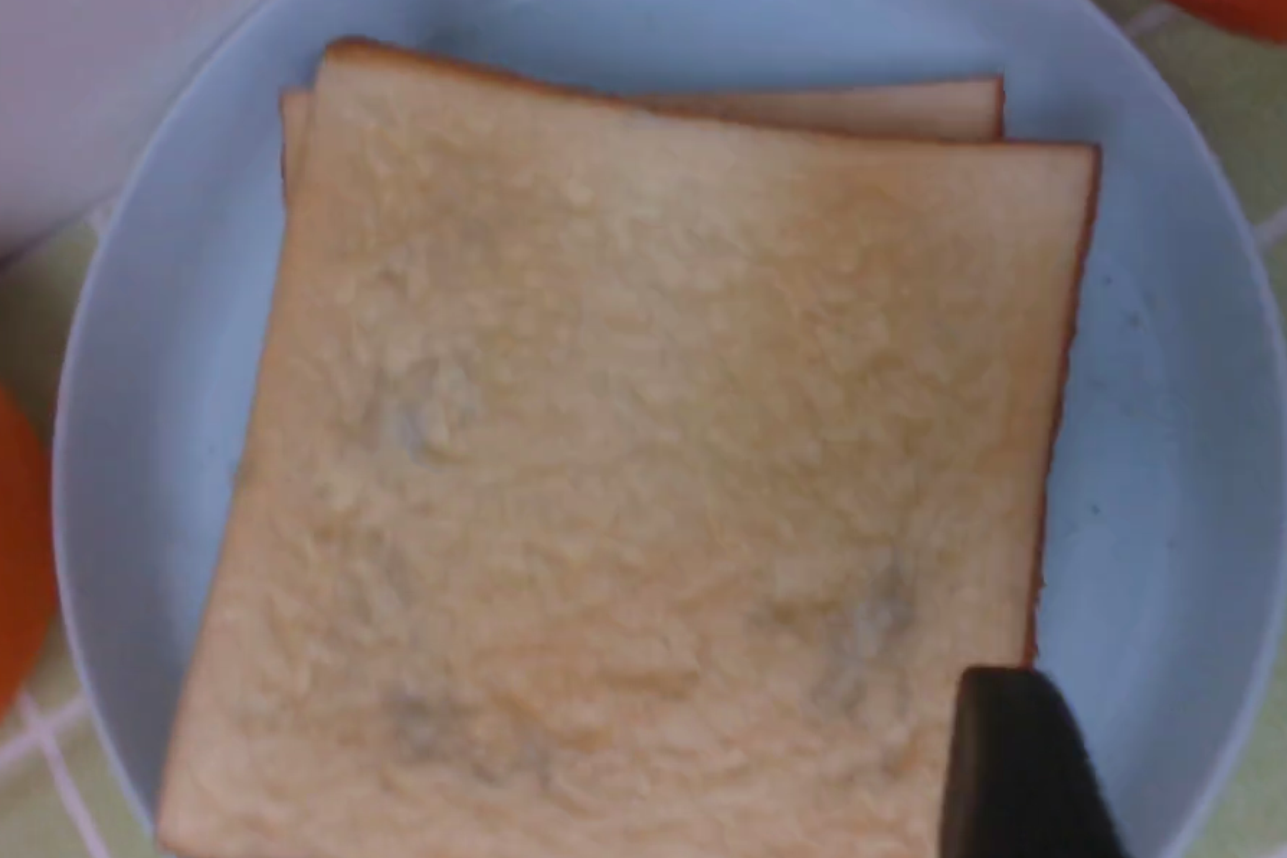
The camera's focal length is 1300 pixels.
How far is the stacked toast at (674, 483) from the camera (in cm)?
18.7
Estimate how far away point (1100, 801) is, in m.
0.089
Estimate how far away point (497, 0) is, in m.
0.226
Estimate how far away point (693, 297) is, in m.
0.191
